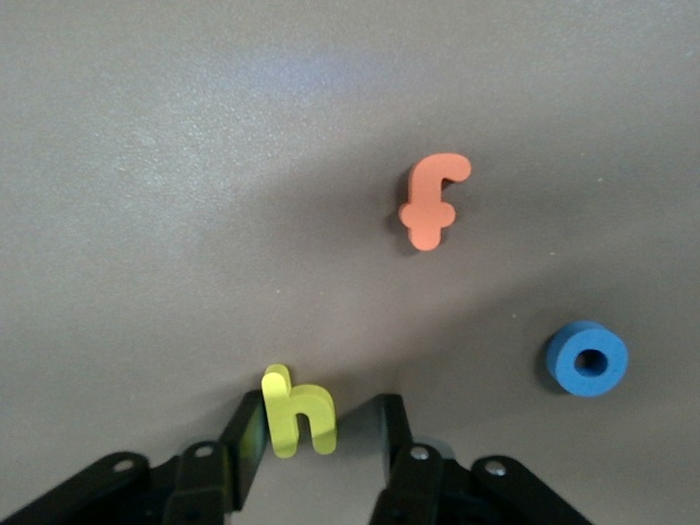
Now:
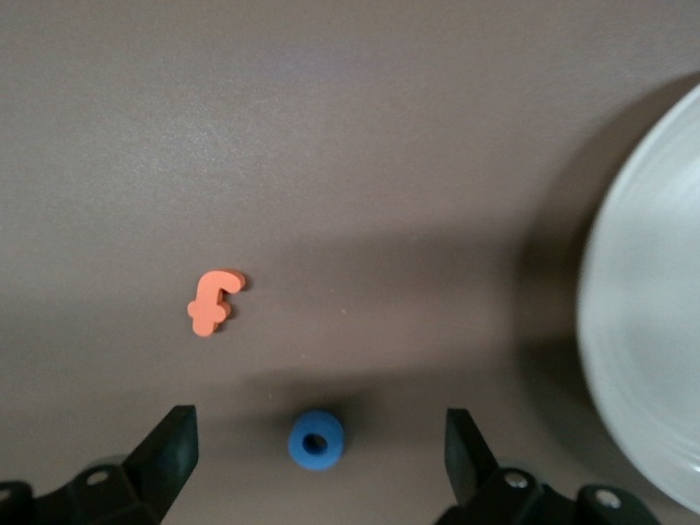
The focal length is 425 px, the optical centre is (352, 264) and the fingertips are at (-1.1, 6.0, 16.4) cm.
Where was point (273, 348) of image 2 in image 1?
[513, 250]
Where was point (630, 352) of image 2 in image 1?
out of view
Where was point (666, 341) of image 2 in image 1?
out of view
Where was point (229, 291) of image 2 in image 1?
[455, 180]
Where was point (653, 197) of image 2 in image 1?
out of view
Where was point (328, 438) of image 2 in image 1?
[606, 349]
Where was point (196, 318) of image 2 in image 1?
[414, 227]
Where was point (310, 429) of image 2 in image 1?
[584, 343]
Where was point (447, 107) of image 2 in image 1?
out of view
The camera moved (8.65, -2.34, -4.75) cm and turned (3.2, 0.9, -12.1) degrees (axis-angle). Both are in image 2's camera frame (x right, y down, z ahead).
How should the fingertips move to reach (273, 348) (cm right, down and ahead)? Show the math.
In image 1: (513, 250)
Lens distortion: small
Corrected for the turn = (513, 250) rotated by (-3.2, -0.9, 12.1) degrees = (503, 307)
Disparity in x = 503 - 273 = 230 px
Pixels from centre = 503 - 352 = 151 px
Depth = (focal length * move right - pixels from centre * move ahead) / disparity = (425 * 8.65 - 151 * (-4.75)) / 230 = (3676.25 - (-717.25)) / 230 = 4393.5 / 230 = 19.1 cm
Right of the camera = (x - centre x) * depth / focal length = (273 - 352) * 19.1 / 425 = -3.6 cm
Down from the camera = (y - centre y) * depth / focal length = (348 - 264) * 19.1 / 425 = 3.8 cm
Offset = (right, down, depth) - fingertips = (-3.6, 3.8, 19.1) - (-1.1, 6.0, 16.4) = (-2.5, -2.2, 2.7) cm
If I closed now, would that point be between the fingertips? no
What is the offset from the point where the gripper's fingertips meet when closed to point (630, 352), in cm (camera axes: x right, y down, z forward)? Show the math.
In image 1: out of view, so can't triangulate
Depth by eye ≈ 17.5 cm
Right of the camera ≈ 11.6 cm
Down from the camera ≈ 3.7 cm
Offset = (right, down, depth) - fingertips = (11.6, 3.7, 17.5) - (-1.1, 6.0, 16.4) = (12.7, -2.3, 1.1) cm
If I closed now, would that point be between the fingertips? no
